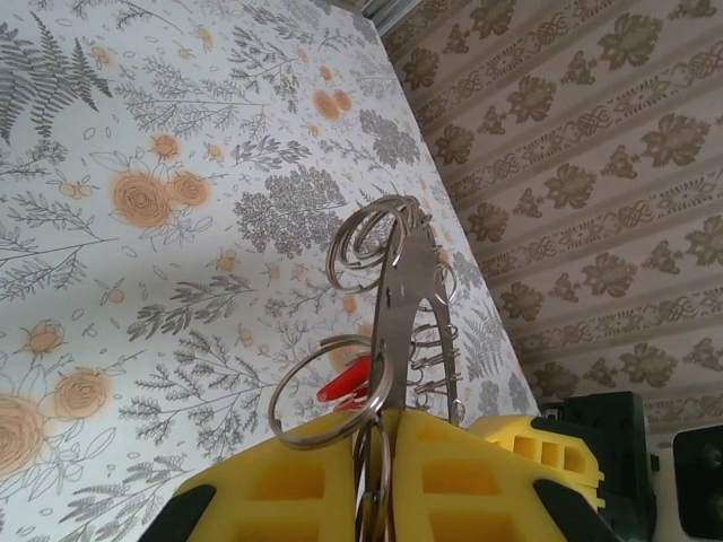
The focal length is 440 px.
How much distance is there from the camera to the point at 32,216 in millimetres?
271

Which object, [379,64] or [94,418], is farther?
[379,64]

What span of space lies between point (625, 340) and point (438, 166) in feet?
1.308

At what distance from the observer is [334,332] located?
0.424m

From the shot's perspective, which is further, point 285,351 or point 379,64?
point 379,64

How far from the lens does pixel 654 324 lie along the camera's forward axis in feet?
2.021

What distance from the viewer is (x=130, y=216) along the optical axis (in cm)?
31.6

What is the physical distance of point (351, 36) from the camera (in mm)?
642

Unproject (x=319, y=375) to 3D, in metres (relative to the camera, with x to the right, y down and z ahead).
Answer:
(-0.041, 0.093, 0.393)

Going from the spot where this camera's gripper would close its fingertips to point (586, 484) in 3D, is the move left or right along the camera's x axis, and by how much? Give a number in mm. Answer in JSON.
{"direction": "right", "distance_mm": 97}

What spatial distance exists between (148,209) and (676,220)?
62.5 centimetres

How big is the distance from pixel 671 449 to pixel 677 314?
1.613 feet

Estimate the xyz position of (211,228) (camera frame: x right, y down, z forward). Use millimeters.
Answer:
(-127, -36, 363)

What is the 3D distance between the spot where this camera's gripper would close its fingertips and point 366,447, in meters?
0.012

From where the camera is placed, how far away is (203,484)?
6.5 centimetres

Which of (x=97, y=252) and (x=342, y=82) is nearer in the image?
(x=97, y=252)

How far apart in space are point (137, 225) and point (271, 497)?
0.968 feet

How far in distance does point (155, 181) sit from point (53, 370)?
0.155 meters

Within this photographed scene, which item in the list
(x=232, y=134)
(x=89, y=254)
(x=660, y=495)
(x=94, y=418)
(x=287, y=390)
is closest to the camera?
(x=660, y=495)

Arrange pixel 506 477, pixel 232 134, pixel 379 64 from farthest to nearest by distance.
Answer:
pixel 379 64 > pixel 232 134 > pixel 506 477

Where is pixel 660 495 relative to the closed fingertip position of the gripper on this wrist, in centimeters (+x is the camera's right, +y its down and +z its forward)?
(13.5, 6.9, 10.8)

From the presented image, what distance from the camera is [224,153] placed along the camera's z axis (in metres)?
0.398

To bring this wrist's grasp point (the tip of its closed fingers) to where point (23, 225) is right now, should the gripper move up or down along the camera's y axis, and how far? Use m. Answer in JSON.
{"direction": "up", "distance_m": 0.063}

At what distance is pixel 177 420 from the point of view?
294 mm

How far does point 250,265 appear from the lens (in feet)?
1.241

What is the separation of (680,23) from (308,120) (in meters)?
0.468

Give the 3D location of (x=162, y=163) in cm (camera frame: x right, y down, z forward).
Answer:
(-16.2, -8.6, 34.8)
